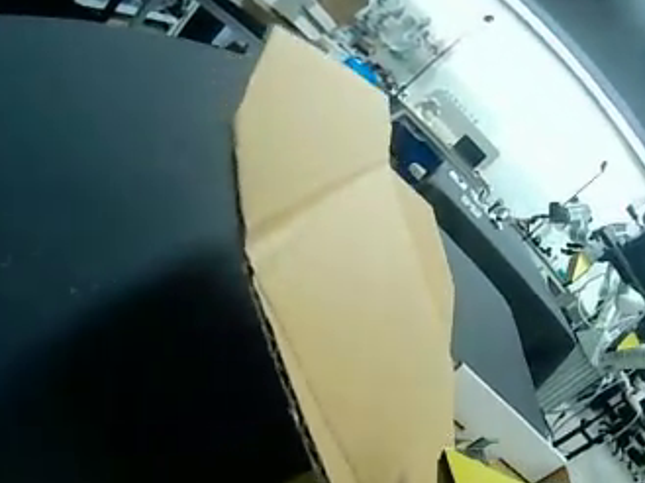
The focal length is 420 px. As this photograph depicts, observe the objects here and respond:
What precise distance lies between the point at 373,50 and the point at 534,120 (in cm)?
197.4

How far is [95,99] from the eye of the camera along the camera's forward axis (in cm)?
27.2

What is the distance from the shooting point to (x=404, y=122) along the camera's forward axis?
163.43 inches

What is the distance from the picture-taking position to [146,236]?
8.50 inches

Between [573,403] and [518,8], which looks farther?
[518,8]

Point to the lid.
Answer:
(336, 275)

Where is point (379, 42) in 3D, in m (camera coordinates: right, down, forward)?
(0.546, -2.314, 4.355)

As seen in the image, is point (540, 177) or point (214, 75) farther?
point (540, 177)

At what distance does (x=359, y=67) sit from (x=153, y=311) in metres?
1.949

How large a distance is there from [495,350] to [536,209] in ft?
14.584

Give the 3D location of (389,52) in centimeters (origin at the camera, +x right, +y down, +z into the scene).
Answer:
(66.1, -219.1, 435.7)

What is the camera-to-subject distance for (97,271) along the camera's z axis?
17.5 cm

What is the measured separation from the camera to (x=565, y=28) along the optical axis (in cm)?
340.3

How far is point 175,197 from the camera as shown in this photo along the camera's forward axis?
0.852 feet

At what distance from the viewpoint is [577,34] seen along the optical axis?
3.378m

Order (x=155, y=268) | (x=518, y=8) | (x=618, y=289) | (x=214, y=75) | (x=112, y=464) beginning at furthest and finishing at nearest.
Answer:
(x=518, y=8) > (x=618, y=289) > (x=214, y=75) > (x=155, y=268) > (x=112, y=464)

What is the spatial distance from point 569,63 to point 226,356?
188.77 inches

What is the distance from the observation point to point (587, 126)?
3.852 metres
